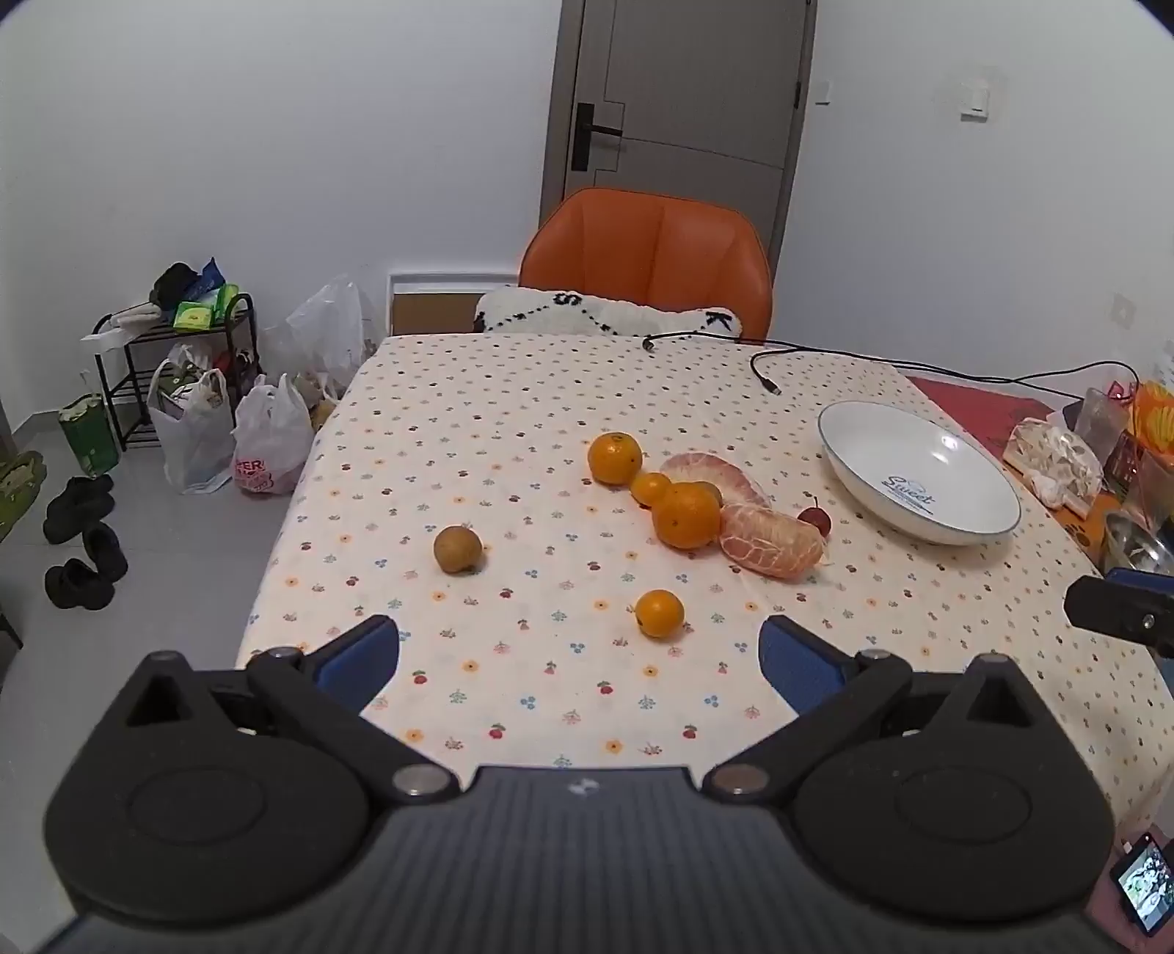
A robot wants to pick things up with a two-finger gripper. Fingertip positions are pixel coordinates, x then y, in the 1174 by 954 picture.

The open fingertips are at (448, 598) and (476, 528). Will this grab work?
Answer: Yes

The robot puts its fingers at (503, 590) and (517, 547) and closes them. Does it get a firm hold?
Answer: No

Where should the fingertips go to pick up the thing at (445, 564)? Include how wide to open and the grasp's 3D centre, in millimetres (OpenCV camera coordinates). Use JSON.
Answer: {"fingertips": [[421, 550], [500, 561]], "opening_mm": 47, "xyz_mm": [-71, 38, 311]}

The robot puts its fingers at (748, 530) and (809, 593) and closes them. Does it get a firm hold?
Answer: No

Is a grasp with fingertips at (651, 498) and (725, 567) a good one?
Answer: Yes

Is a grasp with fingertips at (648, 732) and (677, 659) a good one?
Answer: No

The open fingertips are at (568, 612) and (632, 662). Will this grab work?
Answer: No

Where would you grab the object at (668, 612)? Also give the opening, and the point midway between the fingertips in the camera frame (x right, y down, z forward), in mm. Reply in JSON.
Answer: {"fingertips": [[630, 594], [693, 642]], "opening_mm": 45, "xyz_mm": [42, 69, 288]}

